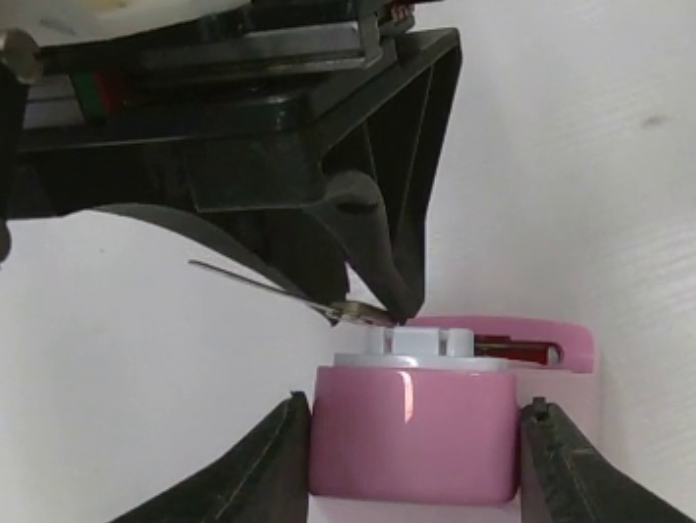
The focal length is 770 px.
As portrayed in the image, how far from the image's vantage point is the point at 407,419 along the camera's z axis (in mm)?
137

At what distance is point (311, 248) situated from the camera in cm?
21.3

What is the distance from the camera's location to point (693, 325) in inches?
12.37

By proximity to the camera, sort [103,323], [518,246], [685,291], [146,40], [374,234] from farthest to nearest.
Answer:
[103,323]
[518,246]
[685,291]
[374,234]
[146,40]

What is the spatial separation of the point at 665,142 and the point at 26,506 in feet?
1.106

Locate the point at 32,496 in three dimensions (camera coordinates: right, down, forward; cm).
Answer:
(-14.4, 10.9, 36.7)

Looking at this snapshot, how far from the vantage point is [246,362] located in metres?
0.360

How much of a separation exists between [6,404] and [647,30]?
35.1cm

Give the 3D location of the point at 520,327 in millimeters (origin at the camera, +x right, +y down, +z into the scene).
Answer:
(71, 27, 312)

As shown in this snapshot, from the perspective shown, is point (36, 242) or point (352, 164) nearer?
point (352, 164)

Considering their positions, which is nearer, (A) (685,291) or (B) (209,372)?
(A) (685,291)

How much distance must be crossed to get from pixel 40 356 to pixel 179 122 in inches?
11.77

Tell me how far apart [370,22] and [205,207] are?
0.040 meters

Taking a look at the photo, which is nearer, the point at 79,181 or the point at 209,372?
the point at 79,181

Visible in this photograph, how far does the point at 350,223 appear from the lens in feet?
0.568

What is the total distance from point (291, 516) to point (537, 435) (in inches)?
1.66

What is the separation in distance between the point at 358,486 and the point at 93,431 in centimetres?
26.5

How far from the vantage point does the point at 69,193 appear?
13.9 centimetres

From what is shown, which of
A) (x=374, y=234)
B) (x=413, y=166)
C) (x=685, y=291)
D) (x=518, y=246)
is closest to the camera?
(x=374, y=234)

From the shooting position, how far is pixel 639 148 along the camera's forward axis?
1.123 ft

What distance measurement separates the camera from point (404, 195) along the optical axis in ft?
0.650

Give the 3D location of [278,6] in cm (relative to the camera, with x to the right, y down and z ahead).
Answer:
(-1.0, -3.6, 11.5)

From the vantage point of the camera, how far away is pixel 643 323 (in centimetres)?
32.0
